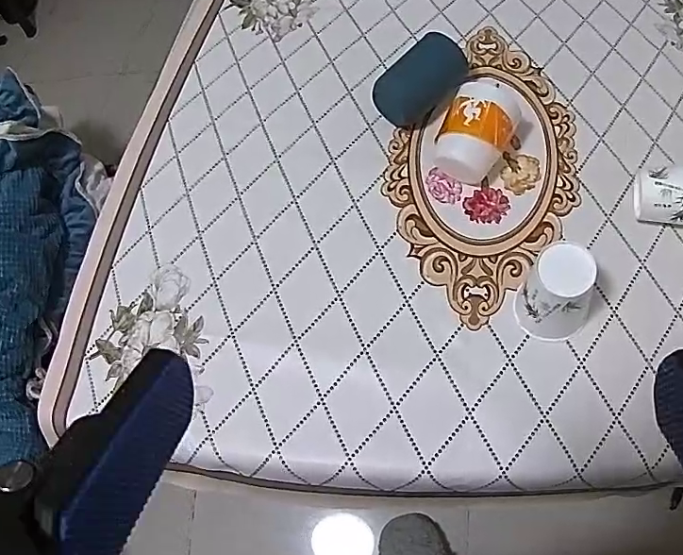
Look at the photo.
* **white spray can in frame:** N.
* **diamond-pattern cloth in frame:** Y.
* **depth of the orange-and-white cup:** 20.7 inches.
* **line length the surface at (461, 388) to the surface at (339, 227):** 7.9 inches.
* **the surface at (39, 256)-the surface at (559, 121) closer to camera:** The surface at (559, 121).
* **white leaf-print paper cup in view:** Y.
